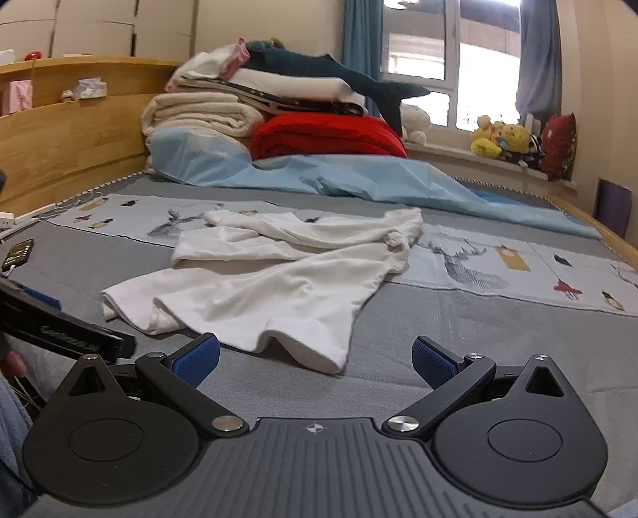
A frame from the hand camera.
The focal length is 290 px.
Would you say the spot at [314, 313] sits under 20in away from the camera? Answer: yes
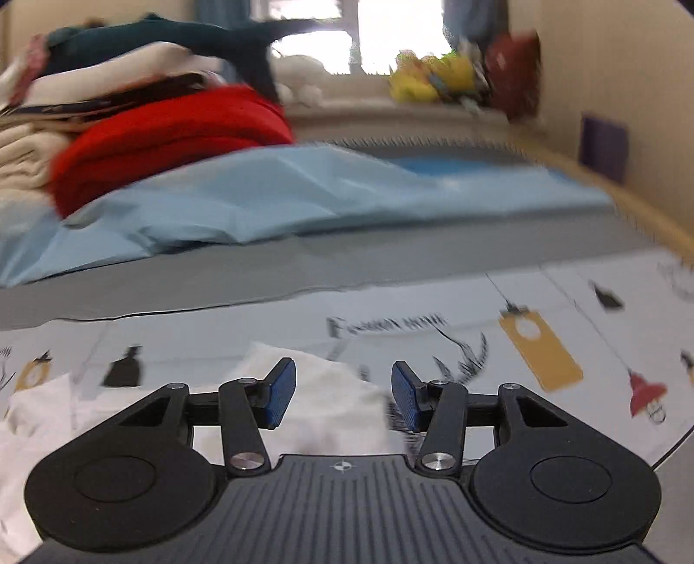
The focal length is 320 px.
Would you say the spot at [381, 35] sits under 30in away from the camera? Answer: no
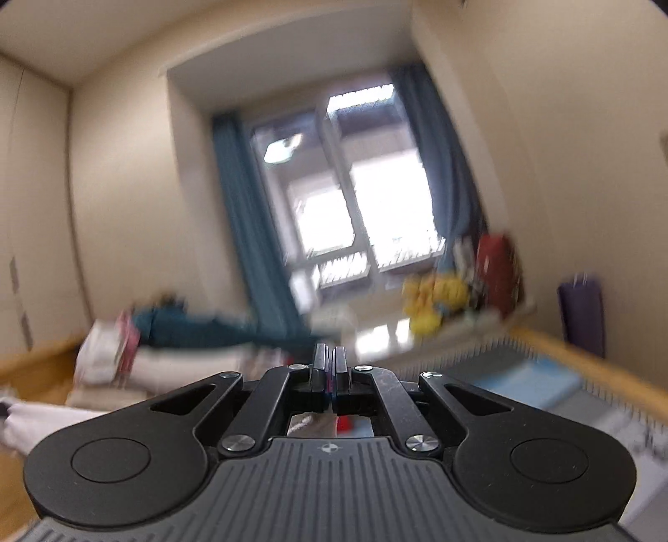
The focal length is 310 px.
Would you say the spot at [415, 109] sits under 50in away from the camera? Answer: no
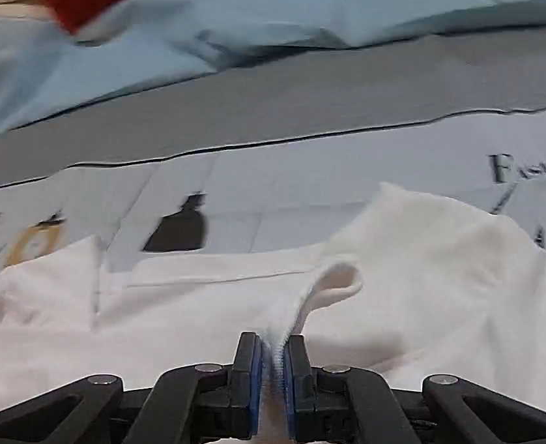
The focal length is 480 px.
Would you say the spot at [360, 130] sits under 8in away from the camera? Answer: no
